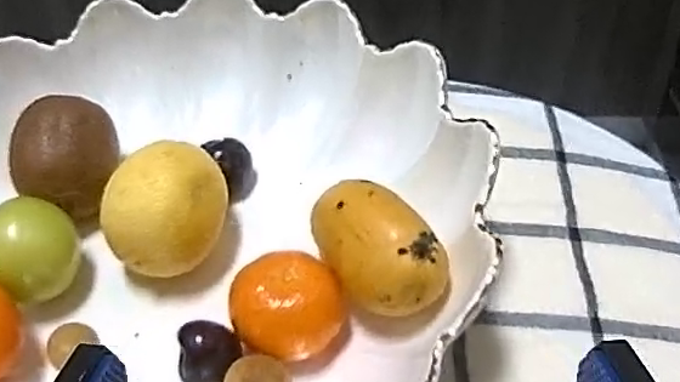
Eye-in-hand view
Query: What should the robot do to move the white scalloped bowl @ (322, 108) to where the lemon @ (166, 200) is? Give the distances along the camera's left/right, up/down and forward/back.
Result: Left by 61 mm, down by 42 mm, back by 81 mm
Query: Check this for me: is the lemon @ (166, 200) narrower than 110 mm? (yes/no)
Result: Yes
